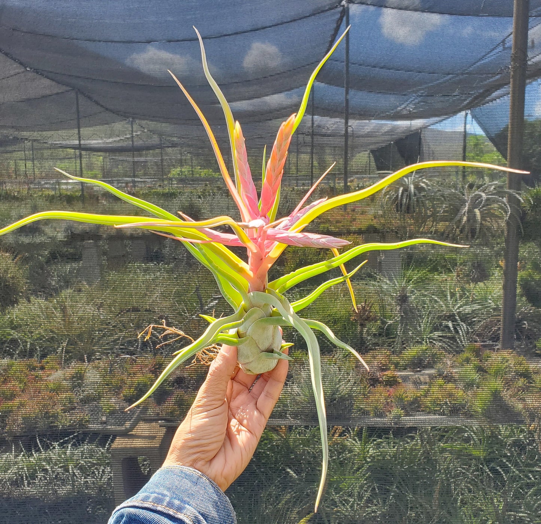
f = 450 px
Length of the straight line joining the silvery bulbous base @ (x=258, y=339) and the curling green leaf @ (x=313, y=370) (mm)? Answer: 102 mm
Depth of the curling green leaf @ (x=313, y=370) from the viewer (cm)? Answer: 42.1 cm
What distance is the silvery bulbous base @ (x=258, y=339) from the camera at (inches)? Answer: 19.9 in
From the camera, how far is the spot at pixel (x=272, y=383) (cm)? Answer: 62.6 cm
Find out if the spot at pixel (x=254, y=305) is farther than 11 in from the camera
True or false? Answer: true
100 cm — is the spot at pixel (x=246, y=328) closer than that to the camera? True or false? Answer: true
